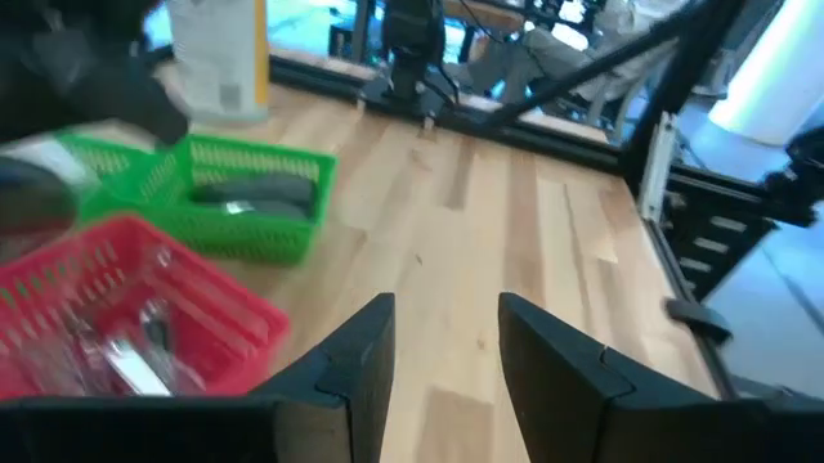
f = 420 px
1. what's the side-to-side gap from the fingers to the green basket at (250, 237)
13.9 cm left, more or less.
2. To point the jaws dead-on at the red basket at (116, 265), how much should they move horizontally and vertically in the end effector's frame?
It's 21.8 cm left and 6.2 cm down in the gripper's frame.
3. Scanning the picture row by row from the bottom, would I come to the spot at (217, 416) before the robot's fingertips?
Yes.
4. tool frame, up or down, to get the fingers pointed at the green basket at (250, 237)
Move the gripper down.
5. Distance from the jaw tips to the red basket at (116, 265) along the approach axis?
16.5 cm more.
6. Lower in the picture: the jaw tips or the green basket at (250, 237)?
The jaw tips are lower in the picture.
